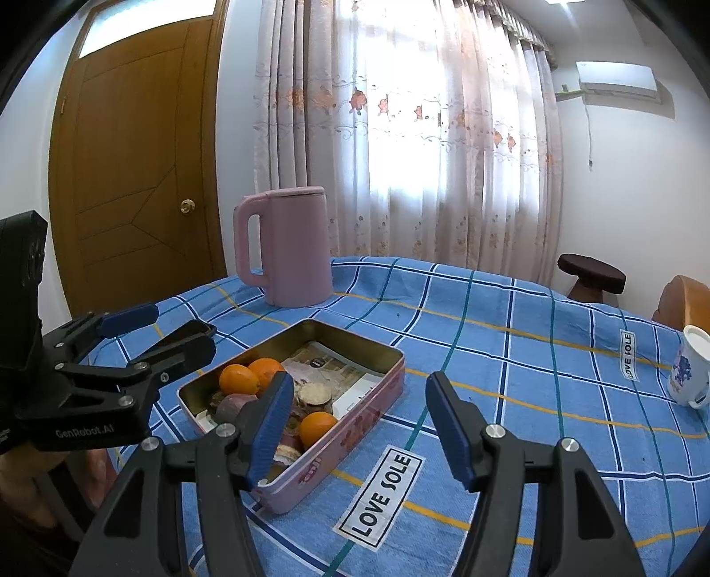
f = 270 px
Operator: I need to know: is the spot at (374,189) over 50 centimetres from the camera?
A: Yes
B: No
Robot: A
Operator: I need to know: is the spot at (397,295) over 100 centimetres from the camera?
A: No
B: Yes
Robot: A
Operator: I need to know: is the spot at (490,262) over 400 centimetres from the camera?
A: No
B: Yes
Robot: A
